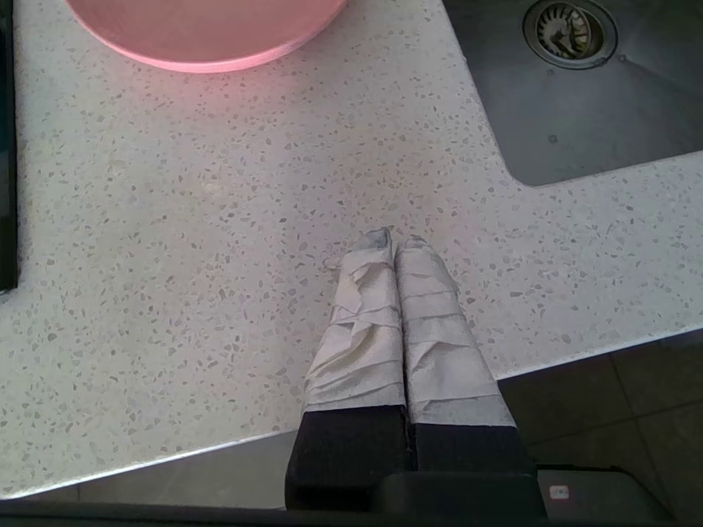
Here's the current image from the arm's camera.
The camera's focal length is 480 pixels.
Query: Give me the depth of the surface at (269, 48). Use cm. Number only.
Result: 28.3
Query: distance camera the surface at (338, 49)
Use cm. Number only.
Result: 31.7
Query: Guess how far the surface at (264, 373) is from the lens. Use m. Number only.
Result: 0.251
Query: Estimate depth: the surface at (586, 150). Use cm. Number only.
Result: 28.8
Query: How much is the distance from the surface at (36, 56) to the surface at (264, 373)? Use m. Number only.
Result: 0.266
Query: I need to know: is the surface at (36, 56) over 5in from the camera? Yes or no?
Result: yes
